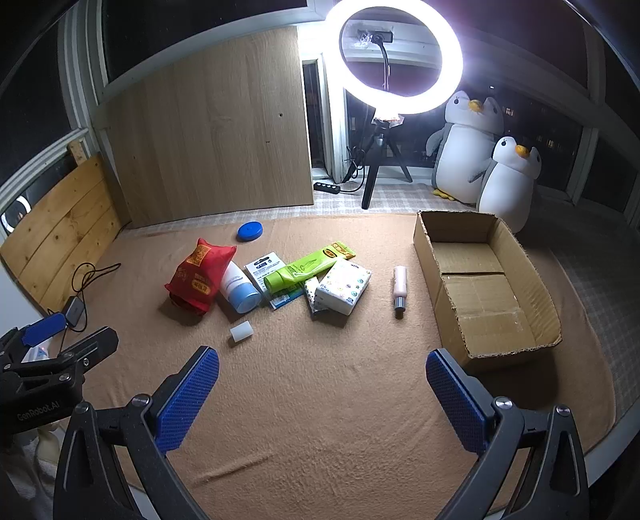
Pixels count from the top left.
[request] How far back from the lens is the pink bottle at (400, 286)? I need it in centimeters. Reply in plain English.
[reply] From where the picture was taken, the pink bottle at (400, 286) is about 33.4 cm away.
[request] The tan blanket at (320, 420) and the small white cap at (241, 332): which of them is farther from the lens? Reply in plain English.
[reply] As for the tan blanket at (320, 420) and the small white cap at (241, 332), the farther away is the small white cap.
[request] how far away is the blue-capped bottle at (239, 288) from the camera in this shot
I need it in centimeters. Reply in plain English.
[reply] The z-distance from the camera to the blue-capped bottle at (239, 288) is 34.4 cm.
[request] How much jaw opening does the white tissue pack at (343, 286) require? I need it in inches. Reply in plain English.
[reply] The white tissue pack at (343, 286) is roughly 2.1 in across.
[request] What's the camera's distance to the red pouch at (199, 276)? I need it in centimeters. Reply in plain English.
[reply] Measured from the camera, the red pouch at (199, 276) is 33.3 cm away.
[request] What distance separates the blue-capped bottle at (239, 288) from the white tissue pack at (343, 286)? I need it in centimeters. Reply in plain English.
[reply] The Euclidean distance from the blue-capped bottle at (239, 288) to the white tissue pack at (343, 286) measures 14.8 cm.
